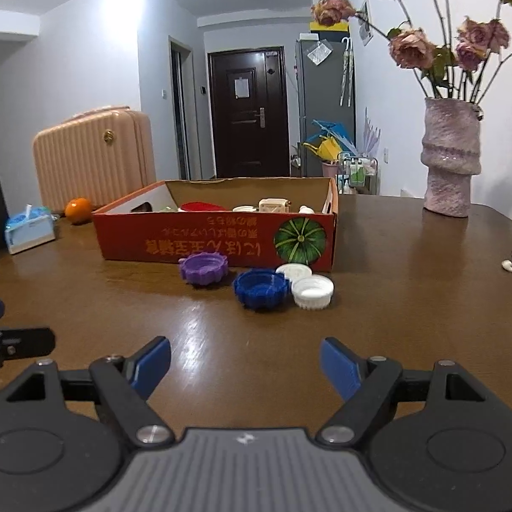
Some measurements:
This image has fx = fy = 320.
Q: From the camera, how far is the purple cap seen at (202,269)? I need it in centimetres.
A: 34.3 centimetres
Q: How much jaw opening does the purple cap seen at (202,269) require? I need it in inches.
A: 2.1 inches
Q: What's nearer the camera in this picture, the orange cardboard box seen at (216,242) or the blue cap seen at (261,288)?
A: the blue cap
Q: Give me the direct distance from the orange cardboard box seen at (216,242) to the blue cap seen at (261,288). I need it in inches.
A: 3.6 inches
